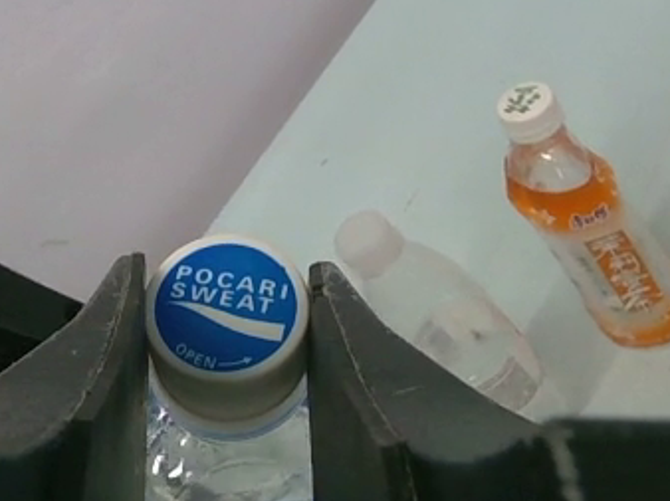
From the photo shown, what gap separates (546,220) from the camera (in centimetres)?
43.5

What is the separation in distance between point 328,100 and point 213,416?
798mm

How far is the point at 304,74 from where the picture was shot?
99.2cm

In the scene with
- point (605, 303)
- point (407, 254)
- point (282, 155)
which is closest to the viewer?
point (407, 254)

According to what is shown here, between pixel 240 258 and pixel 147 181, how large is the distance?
797 mm

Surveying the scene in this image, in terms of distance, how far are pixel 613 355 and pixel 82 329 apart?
49.8cm

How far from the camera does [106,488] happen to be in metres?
0.07

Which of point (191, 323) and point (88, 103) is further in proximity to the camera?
point (88, 103)

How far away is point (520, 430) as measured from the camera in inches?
2.87

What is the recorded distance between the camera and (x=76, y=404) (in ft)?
0.26

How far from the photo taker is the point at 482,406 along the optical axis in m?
0.08

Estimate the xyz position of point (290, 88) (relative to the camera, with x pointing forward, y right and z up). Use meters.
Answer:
(0.984, -0.058, 0.209)

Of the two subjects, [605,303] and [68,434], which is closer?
[68,434]

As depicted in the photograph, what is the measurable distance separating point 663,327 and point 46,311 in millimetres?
406

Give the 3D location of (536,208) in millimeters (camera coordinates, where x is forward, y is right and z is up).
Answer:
(435, 107, 23)

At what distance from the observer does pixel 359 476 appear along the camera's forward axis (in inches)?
2.68

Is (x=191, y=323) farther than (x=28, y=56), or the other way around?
(x=28, y=56)

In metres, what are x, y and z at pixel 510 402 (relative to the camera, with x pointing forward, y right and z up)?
(0.488, 0.103, -0.090)

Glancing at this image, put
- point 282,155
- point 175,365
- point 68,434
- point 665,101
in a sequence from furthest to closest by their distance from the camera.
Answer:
point 282,155
point 665,101
point 175,365
point 68,434

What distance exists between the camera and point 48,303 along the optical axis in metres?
0.23

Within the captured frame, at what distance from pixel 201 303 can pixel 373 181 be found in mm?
659

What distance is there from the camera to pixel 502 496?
4.3 cm

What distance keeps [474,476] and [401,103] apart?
0.79 m
